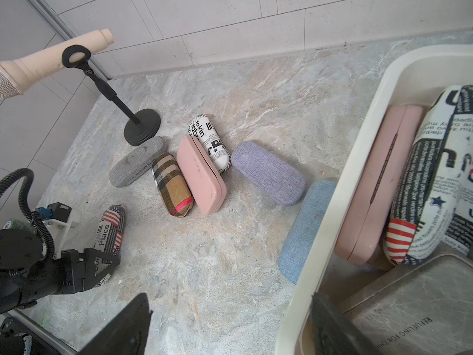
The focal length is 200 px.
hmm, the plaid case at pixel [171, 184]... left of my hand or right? left
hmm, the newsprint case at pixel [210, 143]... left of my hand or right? left
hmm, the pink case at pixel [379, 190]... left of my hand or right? right
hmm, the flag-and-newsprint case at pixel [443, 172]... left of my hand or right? right
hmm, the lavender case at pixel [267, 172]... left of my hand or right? right
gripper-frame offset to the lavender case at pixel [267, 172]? 0.072 m right / 0.050 m down / 0.275 m forward
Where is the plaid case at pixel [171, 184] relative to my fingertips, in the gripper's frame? 0.119 m left / 0.093 m down / 0.316 m forward
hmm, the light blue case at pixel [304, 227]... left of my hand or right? right
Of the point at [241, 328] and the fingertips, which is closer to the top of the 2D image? the fingertips
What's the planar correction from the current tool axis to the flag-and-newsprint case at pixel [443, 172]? 0.169 m right / 0.029 m up
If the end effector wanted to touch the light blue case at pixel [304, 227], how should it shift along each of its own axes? 0.115 m right / 0.094 m down / 0.180 m forward
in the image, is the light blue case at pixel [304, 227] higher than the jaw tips yes
